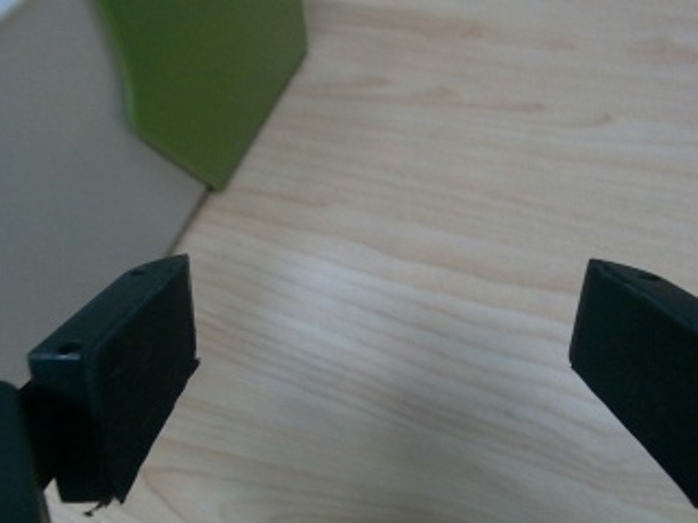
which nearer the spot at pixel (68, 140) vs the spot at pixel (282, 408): spot at pixel (68, 140)
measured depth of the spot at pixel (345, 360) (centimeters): 17.9
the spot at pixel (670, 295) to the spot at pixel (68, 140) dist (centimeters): 15.3
